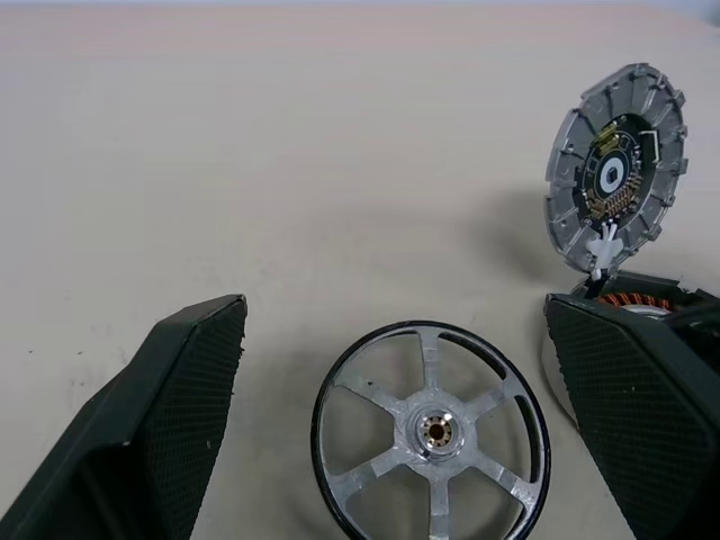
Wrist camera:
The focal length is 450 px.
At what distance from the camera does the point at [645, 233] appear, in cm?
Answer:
It's roughly 20.9 cm from the lens.
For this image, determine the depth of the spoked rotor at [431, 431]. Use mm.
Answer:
I'd say 139 mm.
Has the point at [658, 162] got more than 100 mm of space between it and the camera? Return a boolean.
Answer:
true
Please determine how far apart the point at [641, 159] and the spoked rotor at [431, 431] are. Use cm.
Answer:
My estimate is 16.0 cm.
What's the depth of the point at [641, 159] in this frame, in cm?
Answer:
It's about 19.8 cm away.
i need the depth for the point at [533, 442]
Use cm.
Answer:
14.5 cm, roughly.
